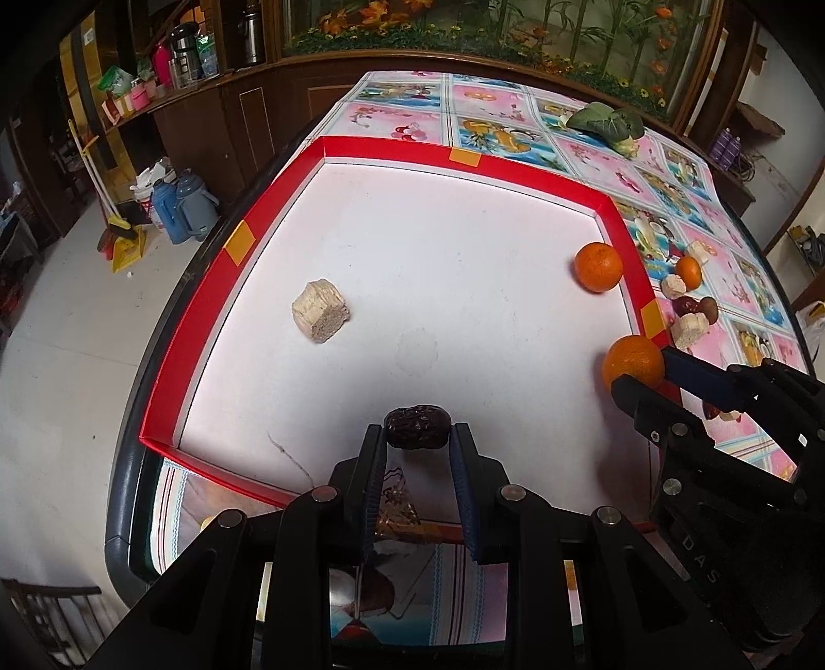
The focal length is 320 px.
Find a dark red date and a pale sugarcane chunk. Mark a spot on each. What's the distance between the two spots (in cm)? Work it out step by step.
Dark red date: pixel (417, 426), depth ≈ 11.9 cm
Pale sugarcane chunk: pixel (320, 316), depth ≈ 13.8 cm
Gap in the image plane ≈ 6.3 cm
Depth gap = 13.8 − 11.9 = 1.9 cm
Straight-line distance = √(gap in the image plane² + depth gap²) = √(6.3² + 1.9²) = 6.6 cm
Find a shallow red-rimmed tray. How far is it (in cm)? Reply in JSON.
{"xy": [397, 150], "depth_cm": 22.4}
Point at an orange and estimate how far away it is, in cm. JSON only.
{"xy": [632, 362], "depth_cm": 13.8}
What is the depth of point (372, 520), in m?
0.075
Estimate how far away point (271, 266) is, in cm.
17.7
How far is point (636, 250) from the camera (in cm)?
18.4
